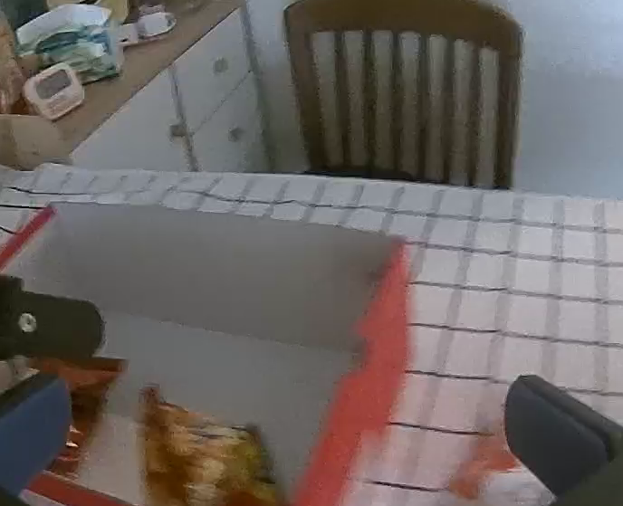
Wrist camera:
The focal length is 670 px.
(1) Give me the depth of the spot at pixel (244,68). Report lengths in millimeters. Answer in a sentence.
Solution: The distance from the camera to the spot at pixel (244,68) is 1224 millimeters.
(2) closer one? the cluttered sideboard near (160,78) / the spot at pixel (264,76)
Answer in a sentence.
Solution: The cluttered sideboard near (160,78) and the spot at pixel (264,76) differ in depth, and the closer of them is the cluttered sideboard near (160,78).
(3) Where along the depth axis is the spot at pixel (543,353), counting from the camera, in millimeters? Answer in a sentence.
Solution: From the viewpoint of this photo, the spot at pixel (543,353) is 448 millimeters away.
